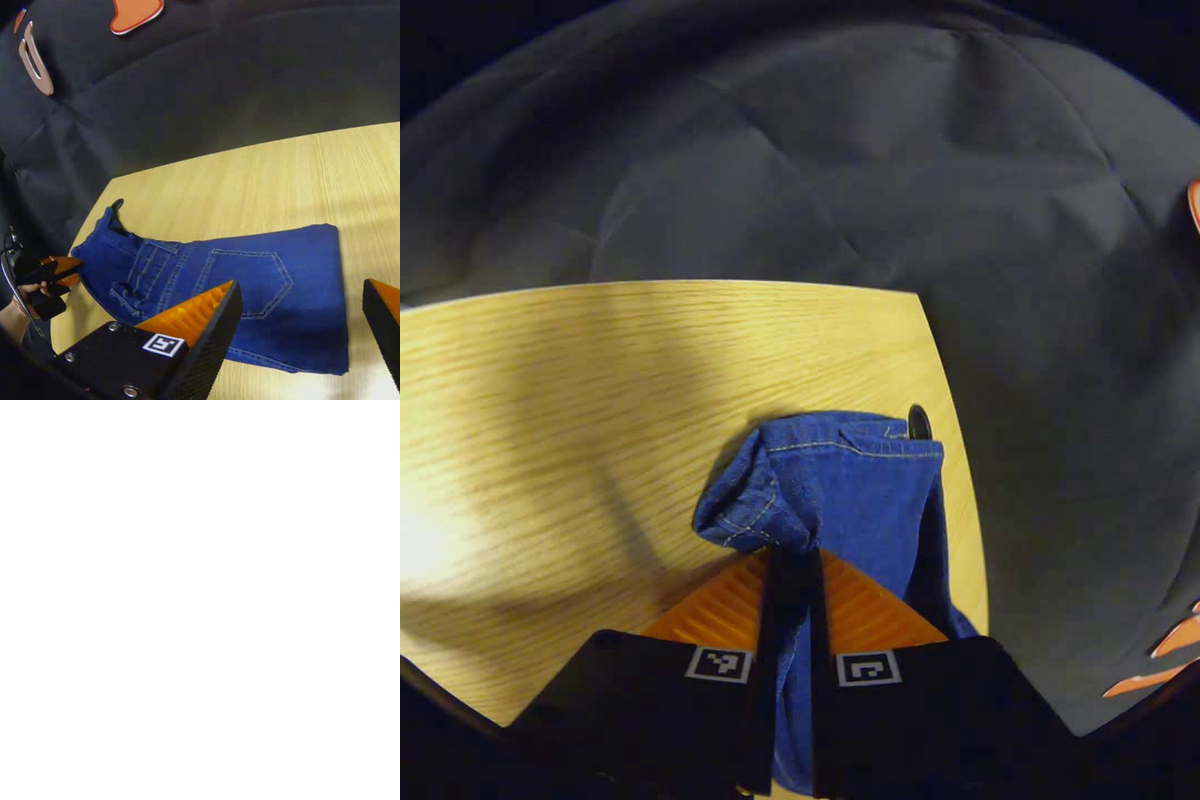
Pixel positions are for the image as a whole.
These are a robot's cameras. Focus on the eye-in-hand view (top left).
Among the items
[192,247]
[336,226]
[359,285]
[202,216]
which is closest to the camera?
[359,285]

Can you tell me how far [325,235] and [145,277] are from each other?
0.27 metres

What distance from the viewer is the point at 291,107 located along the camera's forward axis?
0.42 meters

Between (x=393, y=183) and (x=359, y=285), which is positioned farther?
(x=393, y=183)

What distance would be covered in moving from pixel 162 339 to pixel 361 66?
48.2 centimetres

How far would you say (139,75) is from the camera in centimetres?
43.1

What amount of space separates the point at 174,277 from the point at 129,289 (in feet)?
0.25

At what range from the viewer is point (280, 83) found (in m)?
0.38

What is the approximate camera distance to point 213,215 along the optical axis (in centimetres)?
45.1

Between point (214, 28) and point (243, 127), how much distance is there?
0.25 m

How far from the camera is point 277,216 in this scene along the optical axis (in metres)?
0.37

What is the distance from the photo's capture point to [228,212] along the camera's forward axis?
1.433 feet

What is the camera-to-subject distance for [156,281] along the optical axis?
12.89 inches

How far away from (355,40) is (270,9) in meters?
0.16

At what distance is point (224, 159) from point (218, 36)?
1.067 ft

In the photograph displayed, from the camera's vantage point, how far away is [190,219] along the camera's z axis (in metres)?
0.48

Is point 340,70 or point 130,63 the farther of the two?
point 130,63

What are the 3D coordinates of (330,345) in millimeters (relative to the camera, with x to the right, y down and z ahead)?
(109, 172, 172)

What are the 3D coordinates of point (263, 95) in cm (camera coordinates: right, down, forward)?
(11.0, -22.9, 41.4)

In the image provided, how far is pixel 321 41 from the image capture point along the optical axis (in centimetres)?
27.5

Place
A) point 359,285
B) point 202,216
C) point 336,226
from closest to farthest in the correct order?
point 359,285 → point 336,226 → point 202,216

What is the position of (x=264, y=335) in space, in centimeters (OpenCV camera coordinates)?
(5.1, 16.4, 21.1)

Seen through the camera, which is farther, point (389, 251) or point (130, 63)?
point (130, 63)
